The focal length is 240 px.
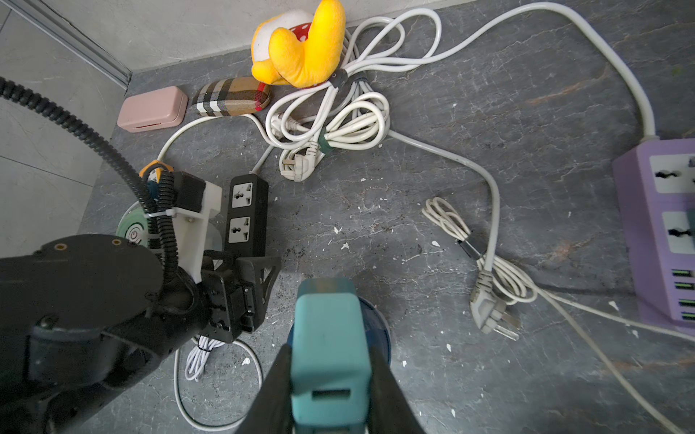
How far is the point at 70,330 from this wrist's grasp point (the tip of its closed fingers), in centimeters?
12.5

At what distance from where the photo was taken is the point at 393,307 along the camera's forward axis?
28.8 centimetres

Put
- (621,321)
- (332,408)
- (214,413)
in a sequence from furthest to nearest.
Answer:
1. (214,413)
2. (621,321)
3. (332,408)

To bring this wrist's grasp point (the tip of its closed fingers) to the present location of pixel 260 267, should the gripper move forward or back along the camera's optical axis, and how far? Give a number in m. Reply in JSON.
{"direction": "forward", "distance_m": 0.145}

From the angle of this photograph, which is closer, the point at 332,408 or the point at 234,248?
the point at 332,408

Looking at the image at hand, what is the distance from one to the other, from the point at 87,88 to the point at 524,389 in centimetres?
96.5

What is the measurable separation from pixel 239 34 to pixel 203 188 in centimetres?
43.2

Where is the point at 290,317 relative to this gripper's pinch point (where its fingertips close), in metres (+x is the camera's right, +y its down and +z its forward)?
(-0.059, 0.073, 0.229)

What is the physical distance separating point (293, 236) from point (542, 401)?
12.35 inches

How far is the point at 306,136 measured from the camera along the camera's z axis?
0.33 meters

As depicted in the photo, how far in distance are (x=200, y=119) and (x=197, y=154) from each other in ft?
0.22

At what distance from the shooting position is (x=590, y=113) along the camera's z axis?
27.4 centimetres

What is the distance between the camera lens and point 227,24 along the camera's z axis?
480 millimetres

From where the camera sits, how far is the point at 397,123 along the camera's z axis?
1.128ft

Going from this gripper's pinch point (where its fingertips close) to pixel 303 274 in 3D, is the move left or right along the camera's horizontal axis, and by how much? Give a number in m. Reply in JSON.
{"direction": "left", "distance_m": 0.043}

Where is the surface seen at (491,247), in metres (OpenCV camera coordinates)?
(0.163, 0.030, 0.252)

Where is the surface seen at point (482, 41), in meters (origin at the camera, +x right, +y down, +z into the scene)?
(0.204, -0.227, 0.336)

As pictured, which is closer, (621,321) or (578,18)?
(621,321)

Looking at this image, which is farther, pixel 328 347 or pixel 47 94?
pixel 47 94

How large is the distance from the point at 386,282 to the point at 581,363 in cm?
18.9

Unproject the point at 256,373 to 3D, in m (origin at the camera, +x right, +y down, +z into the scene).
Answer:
(-0.103, 0.192, 0.320)

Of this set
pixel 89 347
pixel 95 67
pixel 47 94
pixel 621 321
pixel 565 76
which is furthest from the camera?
pixel 95 67

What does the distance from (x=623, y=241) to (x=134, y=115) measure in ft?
2.56

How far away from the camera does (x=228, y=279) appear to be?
21.8 cm

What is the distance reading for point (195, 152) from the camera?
0.46m

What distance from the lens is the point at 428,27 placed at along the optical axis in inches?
14.43

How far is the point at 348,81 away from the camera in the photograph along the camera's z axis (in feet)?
1.20
